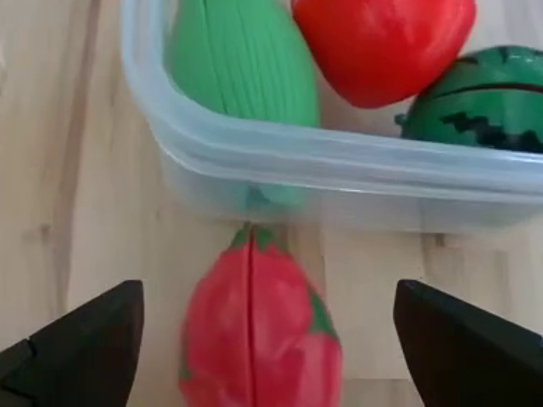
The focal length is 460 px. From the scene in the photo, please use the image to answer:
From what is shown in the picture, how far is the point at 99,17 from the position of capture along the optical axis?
192 millimetres

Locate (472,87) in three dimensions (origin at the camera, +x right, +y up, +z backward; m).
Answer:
(0.065, 0.037, -0.157)

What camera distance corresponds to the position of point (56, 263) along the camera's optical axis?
0.152m

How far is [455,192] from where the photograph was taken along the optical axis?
12.4 cm

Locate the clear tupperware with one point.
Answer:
(380,173)

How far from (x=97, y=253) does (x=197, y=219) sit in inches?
1.48

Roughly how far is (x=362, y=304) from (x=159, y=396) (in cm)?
8.0

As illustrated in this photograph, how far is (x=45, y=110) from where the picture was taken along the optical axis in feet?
0.560

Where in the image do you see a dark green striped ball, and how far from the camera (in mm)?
[507,102], 151 mm

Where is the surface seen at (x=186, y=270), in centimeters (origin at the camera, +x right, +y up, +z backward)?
(-3.0, -2.4, -16.3)

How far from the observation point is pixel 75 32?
0.186 metres

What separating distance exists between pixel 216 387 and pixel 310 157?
66 millimetres

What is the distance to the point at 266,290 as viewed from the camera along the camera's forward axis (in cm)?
12.8

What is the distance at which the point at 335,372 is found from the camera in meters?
0.129

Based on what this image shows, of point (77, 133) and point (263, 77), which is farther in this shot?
point (77, 133)

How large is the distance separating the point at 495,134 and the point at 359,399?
0.098m

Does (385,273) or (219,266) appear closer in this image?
(219,266)

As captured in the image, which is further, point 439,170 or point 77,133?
point 77,133

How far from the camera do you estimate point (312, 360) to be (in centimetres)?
12.4
